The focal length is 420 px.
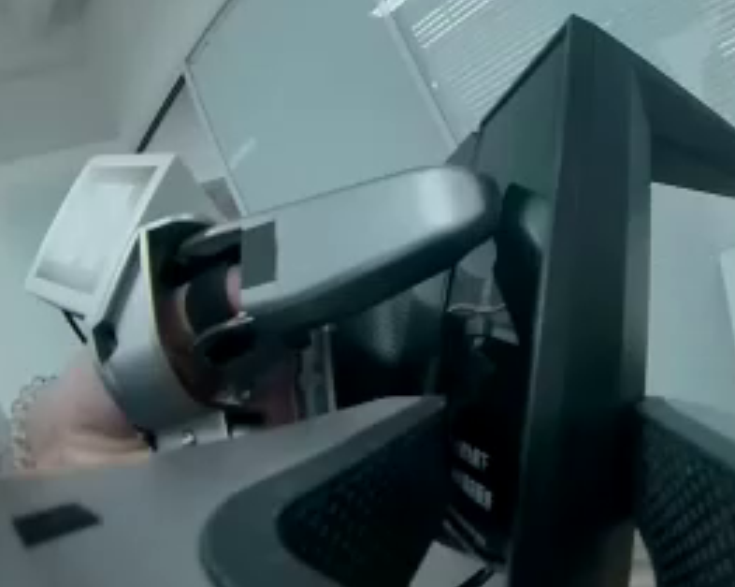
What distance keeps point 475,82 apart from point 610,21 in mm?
420

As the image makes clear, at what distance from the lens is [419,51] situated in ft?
3.788

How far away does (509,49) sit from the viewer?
981 mm

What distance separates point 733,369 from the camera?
3.028 ft

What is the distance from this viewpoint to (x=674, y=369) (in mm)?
1041

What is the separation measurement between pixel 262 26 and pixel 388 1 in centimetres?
61.6

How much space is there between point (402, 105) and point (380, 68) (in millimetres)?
143

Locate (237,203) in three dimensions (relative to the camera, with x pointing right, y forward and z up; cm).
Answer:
(-60.2, 202.1, 38.5)

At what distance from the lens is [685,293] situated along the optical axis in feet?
3.082

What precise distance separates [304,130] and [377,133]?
34.5 cm

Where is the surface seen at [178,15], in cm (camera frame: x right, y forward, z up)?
(-97.5, 180.7, 118.7)

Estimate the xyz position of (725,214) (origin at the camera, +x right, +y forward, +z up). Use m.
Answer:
(0.883, 0.796, 0.170)

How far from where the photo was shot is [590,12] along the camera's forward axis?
804 mm

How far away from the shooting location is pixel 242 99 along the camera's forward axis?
68.53 inches

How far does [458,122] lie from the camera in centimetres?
116.9

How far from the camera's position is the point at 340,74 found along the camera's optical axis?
4.489 feet

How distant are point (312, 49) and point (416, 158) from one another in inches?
22.25
